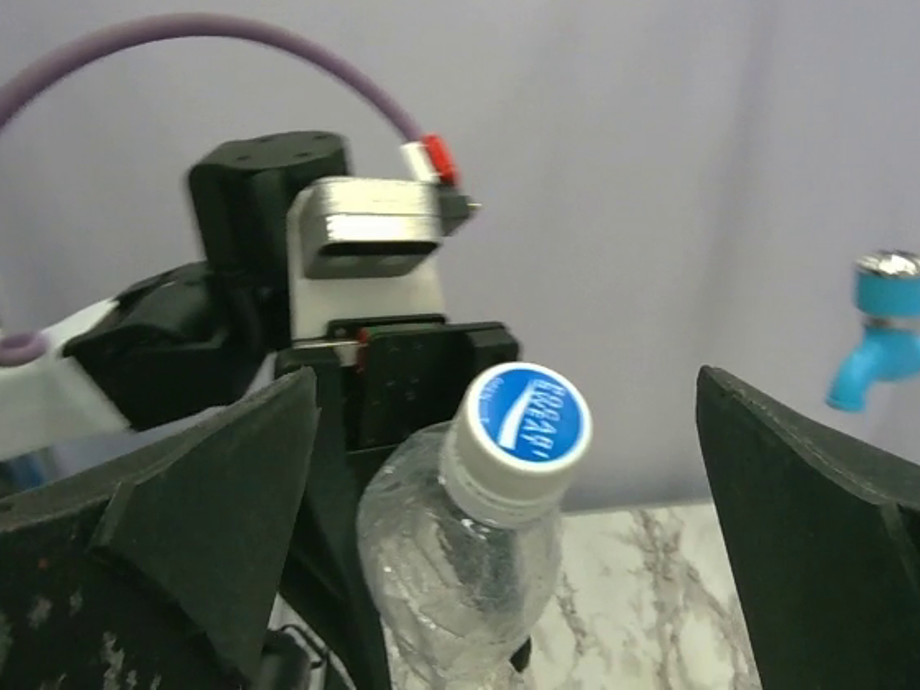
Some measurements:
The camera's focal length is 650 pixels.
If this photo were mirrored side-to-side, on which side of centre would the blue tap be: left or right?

left

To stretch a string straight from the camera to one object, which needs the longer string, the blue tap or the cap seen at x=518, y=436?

the blue tap

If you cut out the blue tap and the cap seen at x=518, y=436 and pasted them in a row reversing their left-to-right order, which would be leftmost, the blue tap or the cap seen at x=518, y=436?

the blue tap

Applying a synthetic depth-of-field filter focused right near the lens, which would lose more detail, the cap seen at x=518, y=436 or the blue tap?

the blue tap

